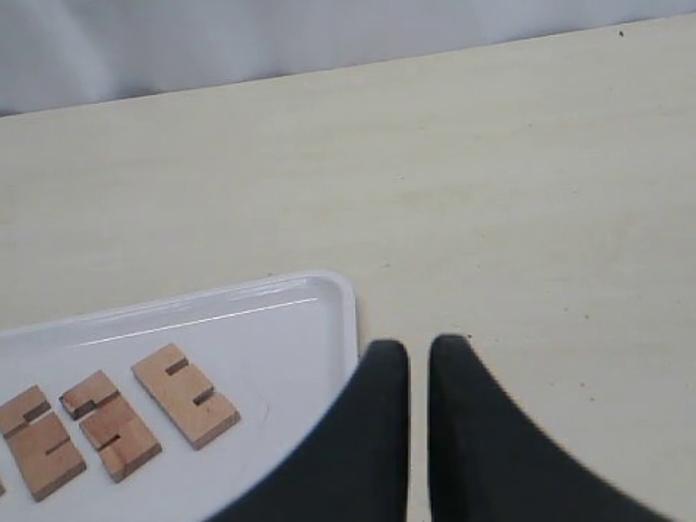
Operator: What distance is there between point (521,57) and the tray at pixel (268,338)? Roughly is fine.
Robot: 382 mm
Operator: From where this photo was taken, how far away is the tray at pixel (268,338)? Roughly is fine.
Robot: 408 mm
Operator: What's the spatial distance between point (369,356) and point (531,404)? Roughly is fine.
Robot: 243 mm
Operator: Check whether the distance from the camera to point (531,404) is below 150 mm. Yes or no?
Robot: no
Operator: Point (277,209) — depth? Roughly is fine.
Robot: 517 mm
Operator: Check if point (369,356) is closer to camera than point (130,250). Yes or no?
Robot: yes
